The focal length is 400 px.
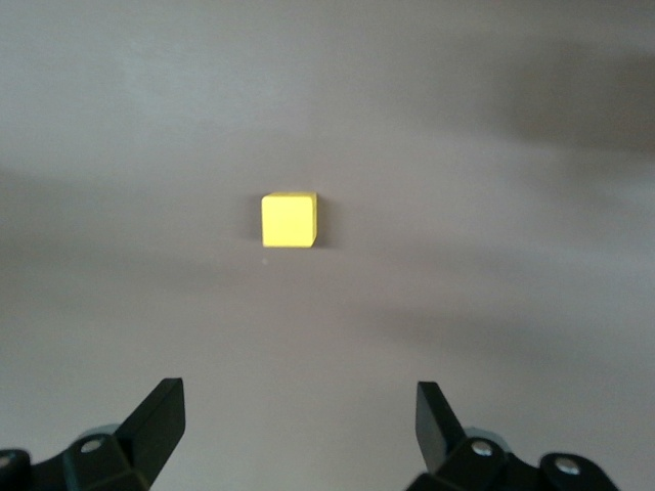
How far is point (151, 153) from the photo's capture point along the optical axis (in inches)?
17.07

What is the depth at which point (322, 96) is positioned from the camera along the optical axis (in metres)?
0.409

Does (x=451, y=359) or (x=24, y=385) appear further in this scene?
(x=24, y=385)

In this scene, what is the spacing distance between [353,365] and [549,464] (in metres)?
0.385

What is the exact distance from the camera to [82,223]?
45.6cm

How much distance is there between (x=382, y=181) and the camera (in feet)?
1.389

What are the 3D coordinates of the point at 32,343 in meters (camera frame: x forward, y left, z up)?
(0.494, 0.375, -0.121)

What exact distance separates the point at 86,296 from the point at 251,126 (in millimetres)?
288

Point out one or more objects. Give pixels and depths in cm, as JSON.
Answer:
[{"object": "block", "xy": [288, 219], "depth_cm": 38.7}]

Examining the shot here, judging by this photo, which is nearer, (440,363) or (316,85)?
(316,85)

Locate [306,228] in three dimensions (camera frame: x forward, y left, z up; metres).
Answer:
(0.388, 0.023, 0.018)

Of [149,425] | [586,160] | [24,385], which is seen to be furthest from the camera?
[24,385]

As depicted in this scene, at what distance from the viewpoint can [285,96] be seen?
0.412 metres

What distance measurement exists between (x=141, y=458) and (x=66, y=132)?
440mm

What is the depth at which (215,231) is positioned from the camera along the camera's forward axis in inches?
17.62

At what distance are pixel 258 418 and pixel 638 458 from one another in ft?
1.510

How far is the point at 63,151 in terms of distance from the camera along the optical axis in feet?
1.442

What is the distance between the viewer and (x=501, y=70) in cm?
39.2
